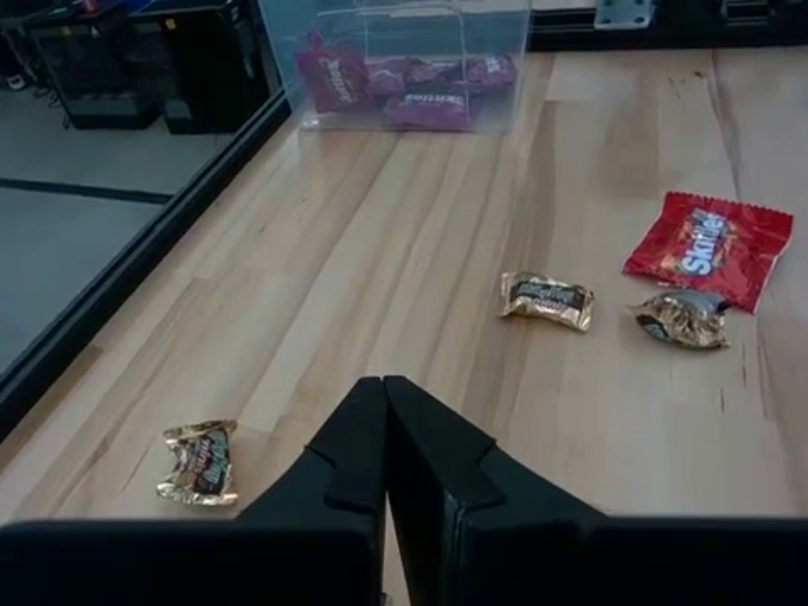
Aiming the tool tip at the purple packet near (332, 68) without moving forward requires 0.7 cm to the left and 9.1 cm up.
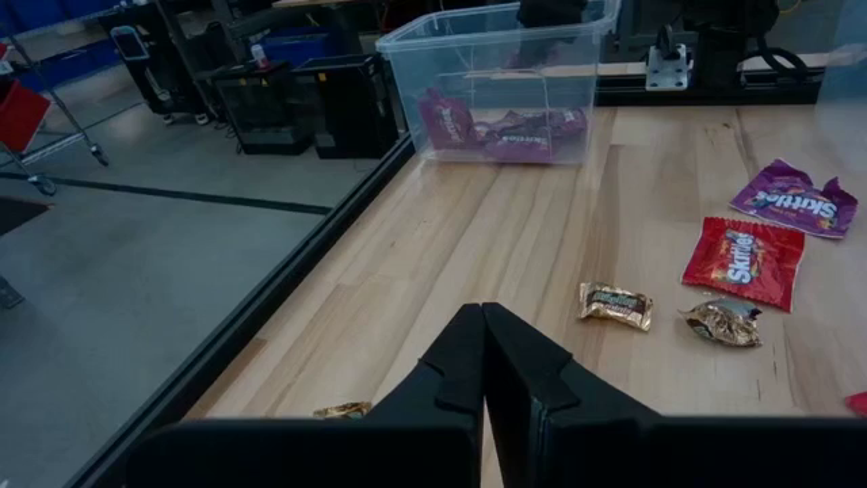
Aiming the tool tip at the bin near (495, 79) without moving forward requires 5.1 cm to the right and 6.5 cm up.
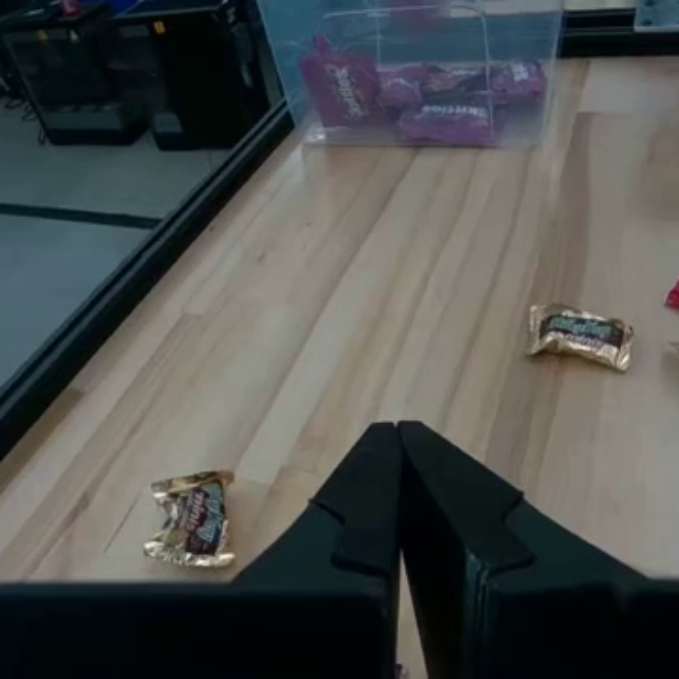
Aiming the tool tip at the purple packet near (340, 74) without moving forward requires 0.7 cm to the left and 9.3 cm up.
